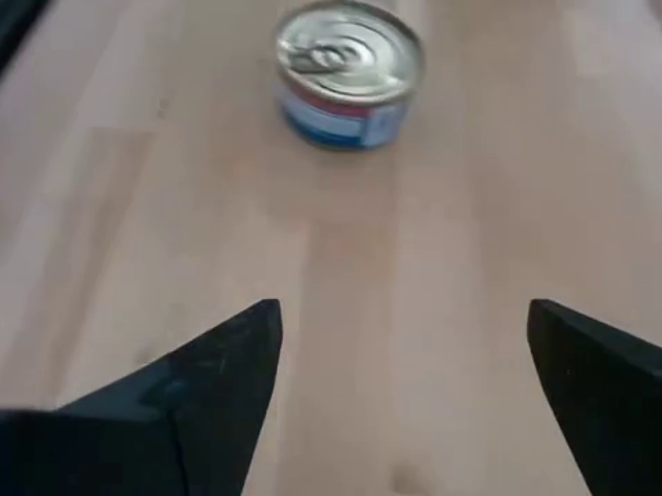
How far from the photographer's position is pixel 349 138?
26.3 cm

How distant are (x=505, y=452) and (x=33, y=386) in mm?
204

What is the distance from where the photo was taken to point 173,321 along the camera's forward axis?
21.3 cm

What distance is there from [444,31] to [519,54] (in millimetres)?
60

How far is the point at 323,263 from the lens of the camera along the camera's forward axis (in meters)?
0.235

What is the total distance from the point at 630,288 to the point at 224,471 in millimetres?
253

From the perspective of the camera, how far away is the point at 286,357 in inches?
8.24

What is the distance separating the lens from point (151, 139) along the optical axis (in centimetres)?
26.5

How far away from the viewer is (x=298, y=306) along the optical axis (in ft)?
0.730

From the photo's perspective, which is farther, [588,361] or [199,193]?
[199,193]

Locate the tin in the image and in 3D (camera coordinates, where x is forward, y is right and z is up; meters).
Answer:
(345, 75), at (0.247, 0.008, 0.095)

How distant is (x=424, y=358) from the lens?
21.5 cm

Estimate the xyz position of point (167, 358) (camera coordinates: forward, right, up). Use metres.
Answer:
(0.080, -0.028, -0.019)

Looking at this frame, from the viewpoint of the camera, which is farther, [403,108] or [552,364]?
[403,108]

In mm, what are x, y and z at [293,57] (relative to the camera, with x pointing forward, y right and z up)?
(250, -20, 105)

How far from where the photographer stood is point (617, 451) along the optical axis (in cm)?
7.5

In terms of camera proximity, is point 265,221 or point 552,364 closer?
point 552,364

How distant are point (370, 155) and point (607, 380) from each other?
0.214 metres
